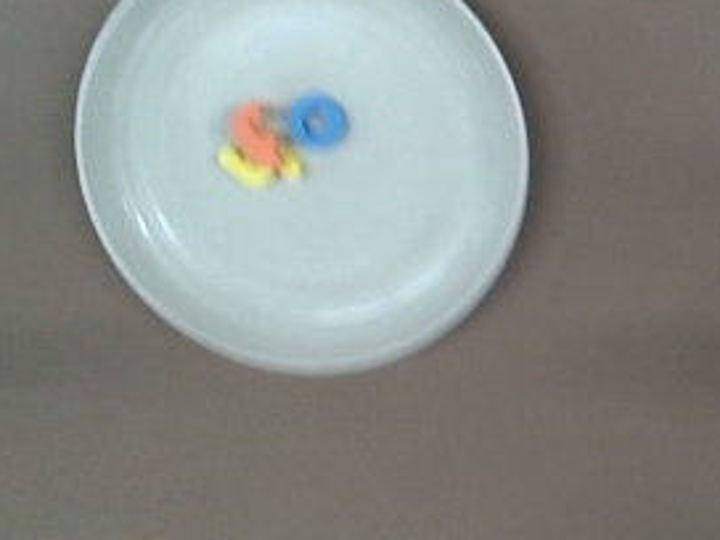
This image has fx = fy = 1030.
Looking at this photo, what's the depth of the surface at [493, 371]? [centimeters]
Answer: 50.3 centimeters
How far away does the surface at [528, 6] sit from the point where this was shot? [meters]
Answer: 0.447 meters
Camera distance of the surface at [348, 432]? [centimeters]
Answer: 52.5 centimeters
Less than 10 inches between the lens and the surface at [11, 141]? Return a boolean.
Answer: False
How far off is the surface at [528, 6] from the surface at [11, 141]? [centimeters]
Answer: 24.6 centimeters
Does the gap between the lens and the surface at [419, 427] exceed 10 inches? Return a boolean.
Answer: True
